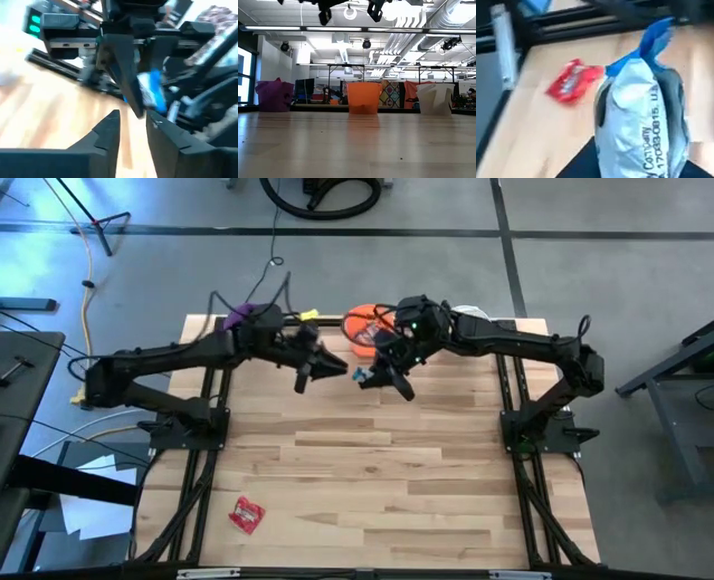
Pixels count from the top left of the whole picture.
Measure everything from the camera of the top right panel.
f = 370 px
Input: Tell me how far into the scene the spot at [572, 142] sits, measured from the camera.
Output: approx. 531 mm
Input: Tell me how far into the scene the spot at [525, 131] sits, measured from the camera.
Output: approx. 581 mm
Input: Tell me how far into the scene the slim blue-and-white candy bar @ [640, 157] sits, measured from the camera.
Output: approx. 75 mm
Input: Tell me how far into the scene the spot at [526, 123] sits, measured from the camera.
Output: approx. 591 mm
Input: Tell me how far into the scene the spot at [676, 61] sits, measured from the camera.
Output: approx. 552 mm
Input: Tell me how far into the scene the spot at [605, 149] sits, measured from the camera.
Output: approx. 77 mm
